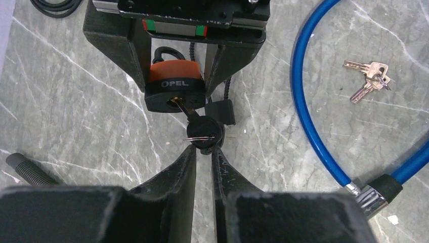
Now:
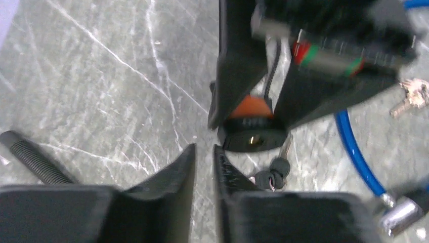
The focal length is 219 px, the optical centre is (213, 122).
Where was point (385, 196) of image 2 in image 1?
[350, 186]
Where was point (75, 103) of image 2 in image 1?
[64, 122]
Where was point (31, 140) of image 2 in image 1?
[34, 159]
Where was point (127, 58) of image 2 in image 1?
[102, 76]
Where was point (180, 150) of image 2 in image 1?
[157, 156]
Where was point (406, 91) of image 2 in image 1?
[366, 77]
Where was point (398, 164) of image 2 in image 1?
[364, 152]
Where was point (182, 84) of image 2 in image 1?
hidden
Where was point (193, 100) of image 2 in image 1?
hidden
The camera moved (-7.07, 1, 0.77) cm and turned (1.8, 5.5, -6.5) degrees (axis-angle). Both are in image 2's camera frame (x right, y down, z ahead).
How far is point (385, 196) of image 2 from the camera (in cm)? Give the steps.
In image 1: (350, 186)
Lens distortion: small
Corrected for the turn = (350, 186) rotated by (-1.8, -5.5, 6.5) degrees = (316, 203)
Parallax in x = 316 - 385 = -69 px
Pixels from centre = 316 - 213 = 103 px
Depth = (focal length * move right - pixels from centre * move ahead) / parallax = (219 * (-7.07) - 103 * 0.77) / (-69) = (-1548.33 - 79.31) / (-69) = -1627.64 / (-69) = 23.6 cm
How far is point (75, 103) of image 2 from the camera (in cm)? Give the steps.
In image 1: (64, 122)
Lens distortion: small
Corrected for the turn = (64, 122) rotated by (-1.8, -5.5, 6.5) degrees = (32, 110)
Parallax in x = 32 - 75 = -43 px
Pixels from centre = 32 - 213 = -181 px
Depth = (focal length * move right - pixels from centre * move ahead) / parallax = (219 * (-7.07) - (-181) * 0.77) / (-43) = (-1548.33 - (-139.37)) / (-43) = -1408.96 / (-43) = 32.8 cm
